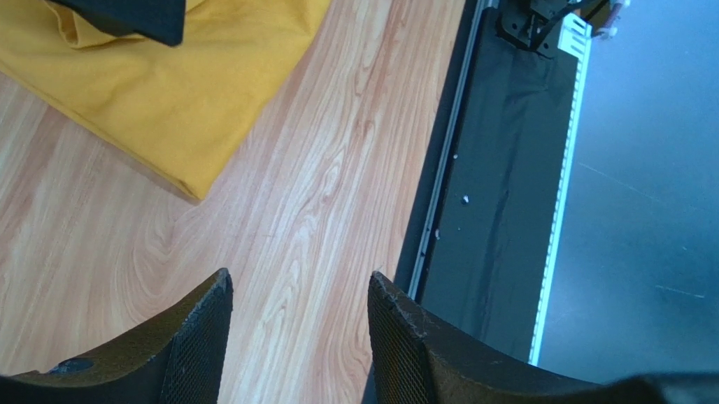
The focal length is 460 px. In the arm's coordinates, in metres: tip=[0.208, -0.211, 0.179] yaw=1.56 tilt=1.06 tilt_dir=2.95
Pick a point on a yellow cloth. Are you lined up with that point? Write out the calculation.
Yellow cloth: at (168, 101)
Where the gripper would land if it went straight down: (220, 290)
Offset right in the image ~ -0.041 m
Offset up in the image ~ 0.127 m
Image right, in the arm's axes = (cos(yaw), sin(yaw)) = (cos(1.56), sin(1.56)) = (0.011, 1.000)
Image up, in the arm's axes = (-sin(yaw), cos(yaw)) = (-1.000, 0.011)
Move = offset right * image right + offset up * image up = -0.041 * (0.011, 1.000) + 0.127 * (-1.000, 0.011) = (-0.127, -0.040) m
New position = tip + move = (0.208, -0.211) + (-0.127, -0.040) = (0.081, -0.251) m
Distance to move = sqrt((-0.127)**2 + (-0.040)**2) = 0.133 m
Lined up (within 0.02 m)? 0.133 >= 0.02, so no
